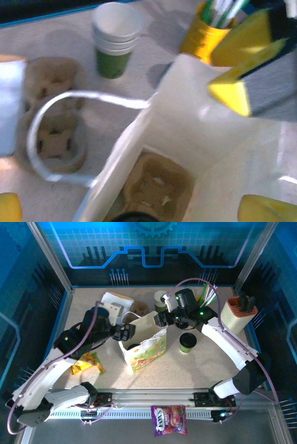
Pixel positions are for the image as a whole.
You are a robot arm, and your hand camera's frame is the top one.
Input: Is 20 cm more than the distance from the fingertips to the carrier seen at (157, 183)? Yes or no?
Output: no
